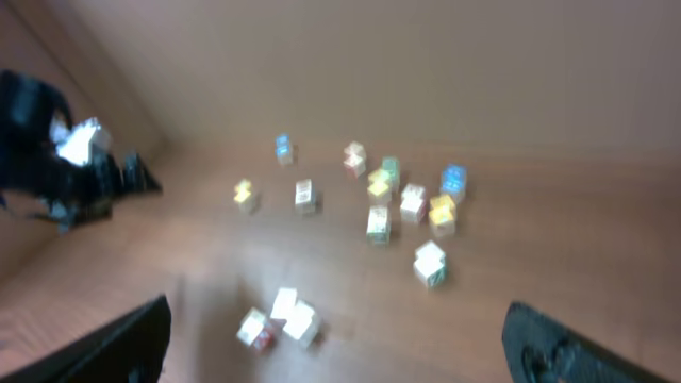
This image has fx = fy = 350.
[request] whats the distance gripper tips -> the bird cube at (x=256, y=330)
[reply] 0.413 m.
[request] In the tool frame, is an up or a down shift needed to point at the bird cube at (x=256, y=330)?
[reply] Down.
